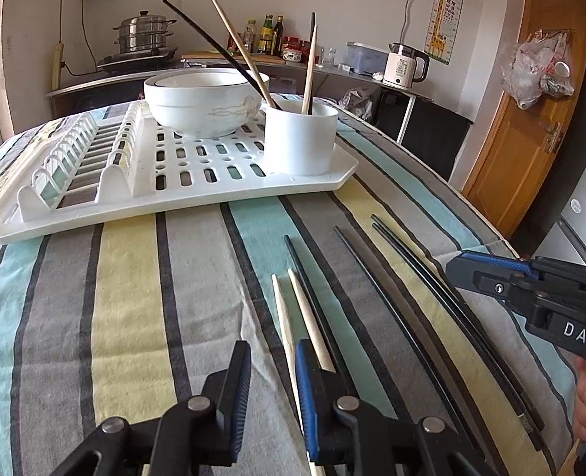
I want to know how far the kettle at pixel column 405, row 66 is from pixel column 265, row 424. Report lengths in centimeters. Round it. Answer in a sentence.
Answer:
Between the kettle at pixel column 405, row 66 and pixel column 265, row 424, the distance is 148 centimeters.
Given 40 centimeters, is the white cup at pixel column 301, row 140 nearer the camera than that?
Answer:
Yes
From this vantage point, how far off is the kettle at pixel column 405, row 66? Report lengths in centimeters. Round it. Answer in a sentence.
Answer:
Measured from the camera, the kettle at pixel column 405, row 66 is 112 centimeters away.
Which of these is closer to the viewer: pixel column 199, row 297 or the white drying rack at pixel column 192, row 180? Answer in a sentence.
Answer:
Of the two, pixel column 199, row 297 and the white drying rack at pixel column 192, row 180, the one nearest the camera is pixel column 199, row 297.
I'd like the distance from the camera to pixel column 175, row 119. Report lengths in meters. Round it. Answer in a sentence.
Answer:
The distance from the camera to pixel column 175, row 119 is 0.28 meters.
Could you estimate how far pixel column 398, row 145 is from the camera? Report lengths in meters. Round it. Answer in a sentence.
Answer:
Looking through the camera, pixel column 398, row 145 is about 0.45 meters away.
